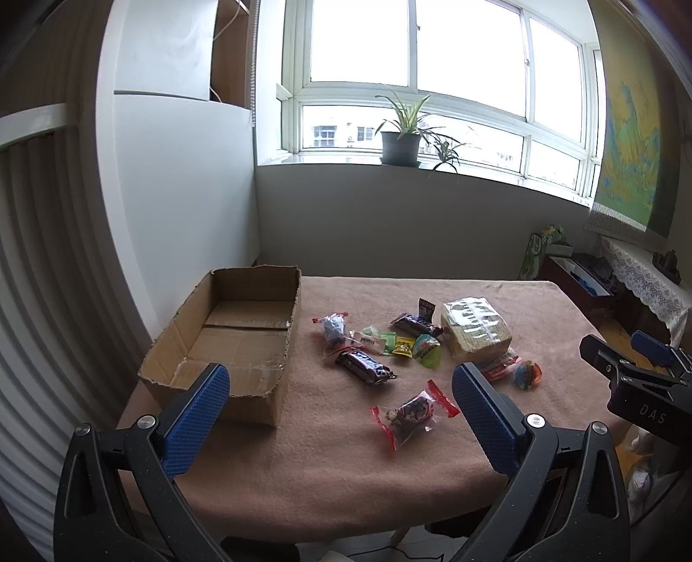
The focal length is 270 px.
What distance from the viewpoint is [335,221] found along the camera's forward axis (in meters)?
0.913

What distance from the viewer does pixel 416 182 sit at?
33.04 inches

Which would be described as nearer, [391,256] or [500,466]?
[500,466]

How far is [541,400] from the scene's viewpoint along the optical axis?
260 millimetres

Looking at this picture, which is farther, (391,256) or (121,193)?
(391,256)

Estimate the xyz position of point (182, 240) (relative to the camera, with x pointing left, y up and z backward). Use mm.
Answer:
(299, 90, -433)

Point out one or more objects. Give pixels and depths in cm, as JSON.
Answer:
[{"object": "blue-grey wrapped sweet", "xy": [333, 329], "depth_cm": 35.8}]

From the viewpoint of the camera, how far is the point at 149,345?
33.3 cm

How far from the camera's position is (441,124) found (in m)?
1.356

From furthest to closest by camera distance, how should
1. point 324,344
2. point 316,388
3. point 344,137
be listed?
point 344,137 > point 324,344 > point 316,388

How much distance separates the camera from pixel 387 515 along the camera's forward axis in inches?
6.87

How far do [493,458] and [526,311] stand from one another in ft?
1.612

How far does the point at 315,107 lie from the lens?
133.3cm

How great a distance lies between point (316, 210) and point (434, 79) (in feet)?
4.149

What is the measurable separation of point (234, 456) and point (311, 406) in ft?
0.347

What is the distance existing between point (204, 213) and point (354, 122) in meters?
1.272

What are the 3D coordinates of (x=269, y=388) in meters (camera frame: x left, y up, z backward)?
(0.085, -0.119, -0.291)

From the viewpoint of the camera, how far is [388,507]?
0.180 metres
